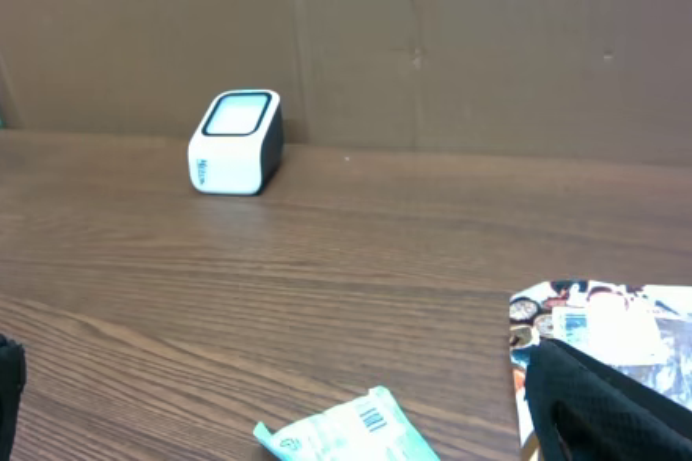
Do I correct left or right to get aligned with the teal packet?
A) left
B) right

B

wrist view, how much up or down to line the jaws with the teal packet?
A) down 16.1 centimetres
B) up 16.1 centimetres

A

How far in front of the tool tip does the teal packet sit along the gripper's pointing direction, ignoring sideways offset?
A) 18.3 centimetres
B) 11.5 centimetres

B

